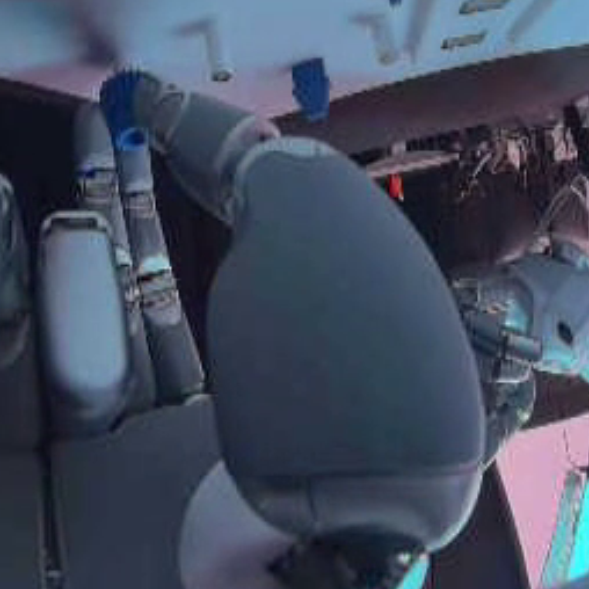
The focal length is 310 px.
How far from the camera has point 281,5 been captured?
0.10 m

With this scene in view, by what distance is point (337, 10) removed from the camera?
0.350ft

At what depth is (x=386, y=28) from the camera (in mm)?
118

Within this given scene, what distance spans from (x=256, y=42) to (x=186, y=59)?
3.2 centimetres

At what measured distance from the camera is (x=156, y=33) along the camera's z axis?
0.09 metres

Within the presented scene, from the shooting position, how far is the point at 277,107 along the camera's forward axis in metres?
0.22

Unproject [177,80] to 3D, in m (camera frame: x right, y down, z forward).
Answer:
(-0.055, -0.085, 0.130)

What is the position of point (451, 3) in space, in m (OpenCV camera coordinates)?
(0.071, -0.088, 0.099)

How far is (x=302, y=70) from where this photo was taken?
149mm

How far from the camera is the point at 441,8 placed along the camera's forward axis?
0.335ft

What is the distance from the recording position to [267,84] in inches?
6.68

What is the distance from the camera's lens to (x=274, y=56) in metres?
0.14

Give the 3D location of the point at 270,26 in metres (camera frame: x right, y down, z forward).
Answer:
(-0.006, -0.087, 0.108)

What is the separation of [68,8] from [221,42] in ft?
0.19

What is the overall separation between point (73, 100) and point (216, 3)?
8.8 centimetres

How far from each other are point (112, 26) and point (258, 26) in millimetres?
59
